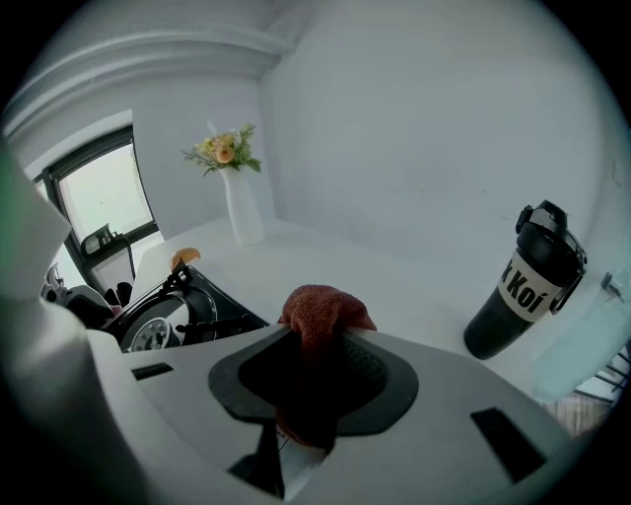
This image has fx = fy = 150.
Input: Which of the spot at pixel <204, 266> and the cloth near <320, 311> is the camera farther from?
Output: spot at pixel <204, 266>
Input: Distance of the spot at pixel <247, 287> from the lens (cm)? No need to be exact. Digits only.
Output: 29
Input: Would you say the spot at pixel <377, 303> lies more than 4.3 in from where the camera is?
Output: Yes.
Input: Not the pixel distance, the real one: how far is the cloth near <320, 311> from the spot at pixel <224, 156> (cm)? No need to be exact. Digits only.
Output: 37
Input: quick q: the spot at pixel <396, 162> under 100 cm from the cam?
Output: Yes.
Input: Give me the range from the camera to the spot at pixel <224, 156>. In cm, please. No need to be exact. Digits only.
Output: 27
